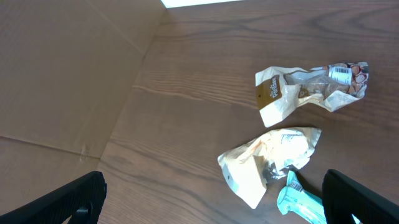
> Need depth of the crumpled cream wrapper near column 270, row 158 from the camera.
Roughly 16.0 in.
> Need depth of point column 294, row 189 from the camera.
Roughly 14.0 in.
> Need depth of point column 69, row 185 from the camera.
Roughly 2.9 in.
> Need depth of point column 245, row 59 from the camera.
Roughly 21.5 in.
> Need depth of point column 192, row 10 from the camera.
Roughly 28.2 in.
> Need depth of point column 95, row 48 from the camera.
Roughly 22.8 in.
